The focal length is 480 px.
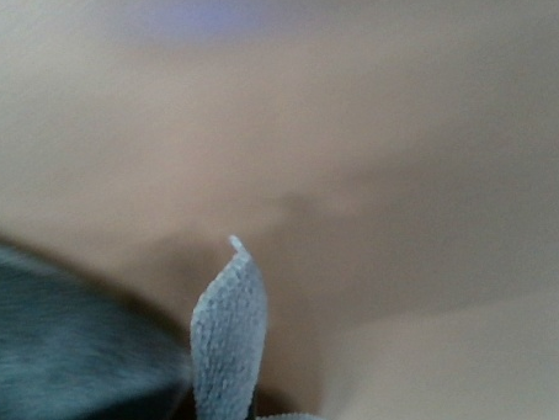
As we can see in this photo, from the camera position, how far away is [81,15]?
134 millimetres

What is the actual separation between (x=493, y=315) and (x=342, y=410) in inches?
3.12

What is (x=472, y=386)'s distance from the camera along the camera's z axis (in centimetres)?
21.7

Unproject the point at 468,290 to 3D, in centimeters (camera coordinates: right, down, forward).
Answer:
(7.5, 3.2, 19.1)

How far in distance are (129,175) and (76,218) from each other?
0.025m

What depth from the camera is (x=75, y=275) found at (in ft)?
0.562

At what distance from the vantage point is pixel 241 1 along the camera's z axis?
5.37 inches

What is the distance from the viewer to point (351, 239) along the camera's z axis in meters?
0.175

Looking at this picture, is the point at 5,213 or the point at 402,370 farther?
the point at 402,370

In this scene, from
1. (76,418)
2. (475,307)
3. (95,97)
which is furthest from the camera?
(475,307)

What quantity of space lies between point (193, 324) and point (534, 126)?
0.128 m

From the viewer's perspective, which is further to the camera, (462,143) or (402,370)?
(402,370)

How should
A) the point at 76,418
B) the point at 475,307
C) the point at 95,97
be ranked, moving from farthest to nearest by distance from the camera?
the point at 475,307 > the point at 76,418 > the point at 95,97

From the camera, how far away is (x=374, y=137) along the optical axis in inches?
6.23

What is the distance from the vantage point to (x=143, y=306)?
0.180 meters

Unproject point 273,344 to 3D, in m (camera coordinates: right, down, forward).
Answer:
(-0.002, 0.056, 0.195)

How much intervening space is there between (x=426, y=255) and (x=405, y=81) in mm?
67

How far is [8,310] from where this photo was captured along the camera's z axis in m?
0.163

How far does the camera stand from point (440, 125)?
15.8cm

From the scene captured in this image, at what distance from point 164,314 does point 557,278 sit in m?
0.158

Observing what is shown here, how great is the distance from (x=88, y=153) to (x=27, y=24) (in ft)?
0.130

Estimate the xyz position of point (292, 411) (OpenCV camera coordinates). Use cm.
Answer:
(0.6, 9.3, 21.4)
